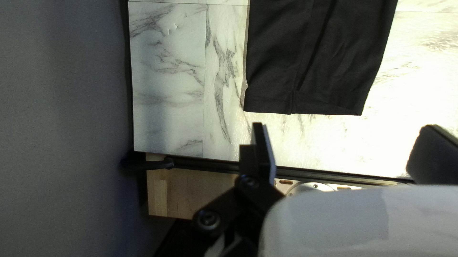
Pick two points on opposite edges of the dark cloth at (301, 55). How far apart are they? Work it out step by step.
Actual span ≈ 24.2 cm
Edges: (246, 55), (381, 57)
Span in the image = √((381 − 246)² + (57 − 55)²) = 135 px
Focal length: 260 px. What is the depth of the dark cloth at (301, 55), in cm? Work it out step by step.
Distance from the camera = focal length × actual span ÷ span in the image = 260 × 24.2 ÷ 135 = 46.6 cm
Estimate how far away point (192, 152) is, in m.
0.567
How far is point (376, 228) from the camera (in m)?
0.065
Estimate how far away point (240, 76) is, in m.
0.510
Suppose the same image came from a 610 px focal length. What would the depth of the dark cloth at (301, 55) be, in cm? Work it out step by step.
Distance from the camera = focal length × actual span ÷ span in the image = 610 × 24.2 ÷ 135 = 109.3 cm
